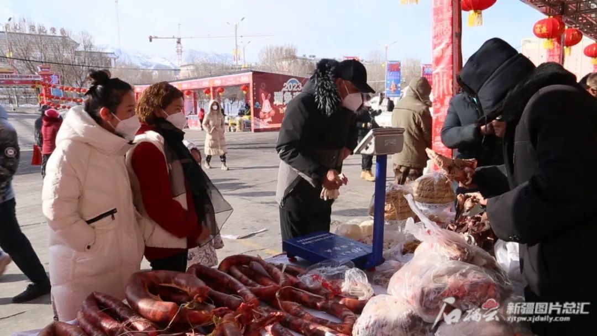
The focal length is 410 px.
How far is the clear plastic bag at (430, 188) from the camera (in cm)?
278.7
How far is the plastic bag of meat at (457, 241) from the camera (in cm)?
143.8
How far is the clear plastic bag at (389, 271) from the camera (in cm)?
196.3
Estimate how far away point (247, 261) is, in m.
1.868
